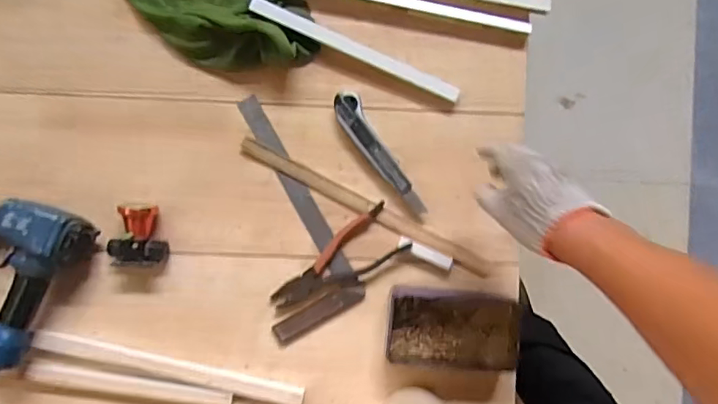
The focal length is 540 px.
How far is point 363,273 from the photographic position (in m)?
0.74

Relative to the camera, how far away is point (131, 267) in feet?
2.38

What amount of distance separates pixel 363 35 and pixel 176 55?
0.826 ft

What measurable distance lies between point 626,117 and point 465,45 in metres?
0.66

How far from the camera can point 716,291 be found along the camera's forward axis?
1.087 ft

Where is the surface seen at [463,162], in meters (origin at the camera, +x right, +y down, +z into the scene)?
(0.145, -0.055, 0.741)

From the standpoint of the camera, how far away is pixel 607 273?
42.3 centimetres

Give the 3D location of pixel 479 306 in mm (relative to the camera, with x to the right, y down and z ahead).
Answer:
(163, 142, 729)

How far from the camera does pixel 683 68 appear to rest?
1.17 m

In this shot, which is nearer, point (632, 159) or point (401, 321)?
point (401, 321)

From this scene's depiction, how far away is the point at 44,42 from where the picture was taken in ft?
2.45

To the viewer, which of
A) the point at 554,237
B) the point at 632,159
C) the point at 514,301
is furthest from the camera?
the point at 632,159

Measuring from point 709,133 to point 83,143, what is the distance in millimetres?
1396

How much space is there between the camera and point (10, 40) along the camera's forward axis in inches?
29.35

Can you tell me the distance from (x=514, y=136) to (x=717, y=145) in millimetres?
905

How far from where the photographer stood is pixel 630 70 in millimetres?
1186

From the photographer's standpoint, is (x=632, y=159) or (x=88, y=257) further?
(x=632, y=159)

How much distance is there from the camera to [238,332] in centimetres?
75.1

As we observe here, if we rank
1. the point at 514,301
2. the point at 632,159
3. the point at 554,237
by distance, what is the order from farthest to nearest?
the point at 632,159, the point at 514,301, the point at 554,237

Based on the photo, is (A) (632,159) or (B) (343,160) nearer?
(B) (343,160)

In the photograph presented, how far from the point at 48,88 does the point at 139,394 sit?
422 mm

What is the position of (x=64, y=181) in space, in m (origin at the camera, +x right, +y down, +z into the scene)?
(-0.392, -0.027, 0.748)

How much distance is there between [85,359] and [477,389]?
51.7 cm
